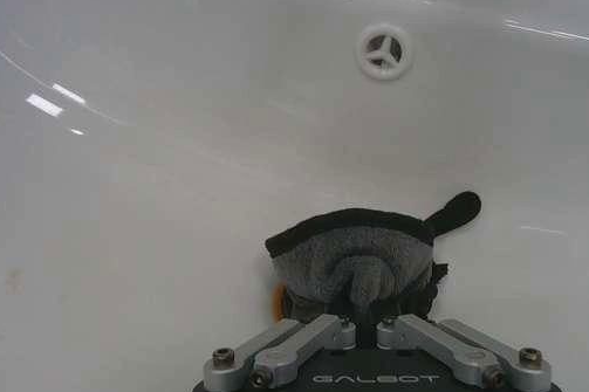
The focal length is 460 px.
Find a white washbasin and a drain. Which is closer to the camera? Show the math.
White washbasin: pixel (172, 102), depth ≈ 26.4 cm
Drain: pixel (383, 49), depth ≈ 22.9 cm
Depths: 22.9 < 26.4
Answer: drain
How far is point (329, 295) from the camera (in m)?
0.197
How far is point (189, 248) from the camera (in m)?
0.257
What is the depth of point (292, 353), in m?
0.131
